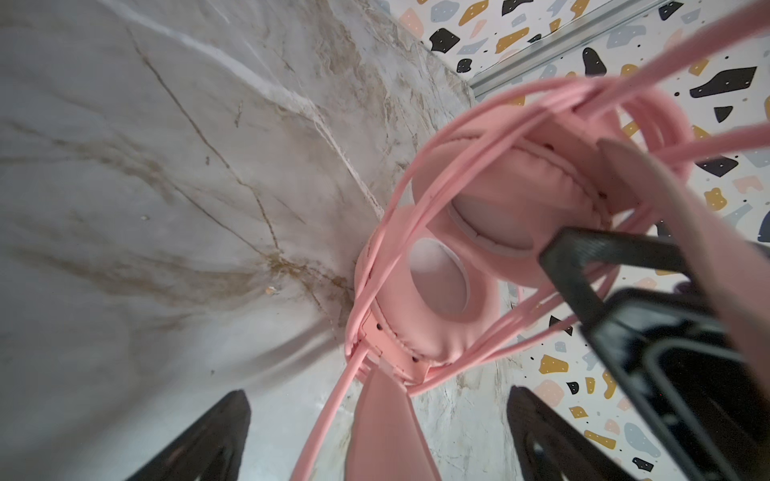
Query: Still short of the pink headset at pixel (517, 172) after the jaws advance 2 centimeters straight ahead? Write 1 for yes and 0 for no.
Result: 1
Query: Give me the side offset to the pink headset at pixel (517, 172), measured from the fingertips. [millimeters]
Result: 49 millimeters right.
